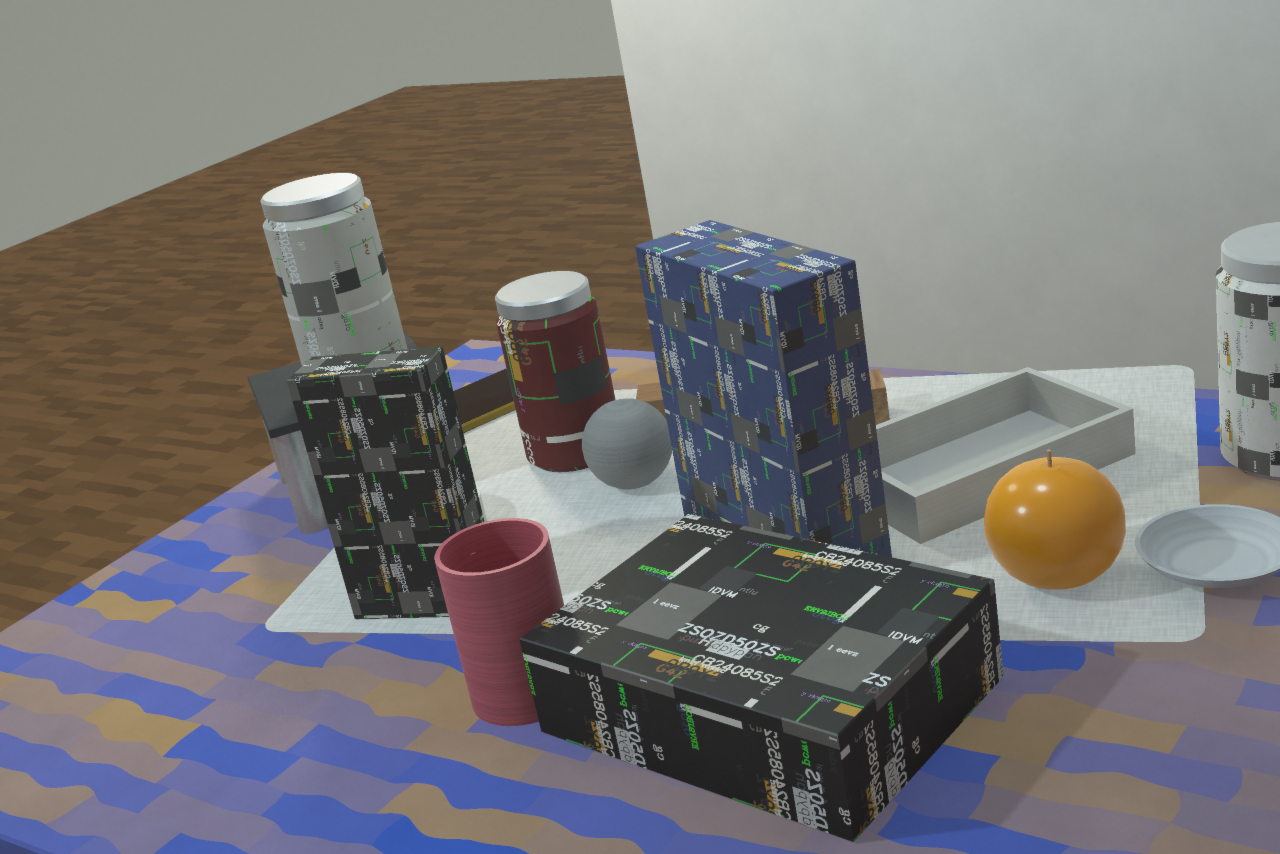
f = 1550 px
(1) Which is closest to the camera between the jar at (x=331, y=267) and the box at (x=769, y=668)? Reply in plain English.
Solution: The box, I think.
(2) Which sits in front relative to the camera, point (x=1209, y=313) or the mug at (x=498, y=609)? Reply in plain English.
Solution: That's the mug at (x=498, y=609).
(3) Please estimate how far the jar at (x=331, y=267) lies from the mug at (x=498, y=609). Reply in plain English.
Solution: Just about 371mm.
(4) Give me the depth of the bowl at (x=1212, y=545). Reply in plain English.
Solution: Around 928mm.
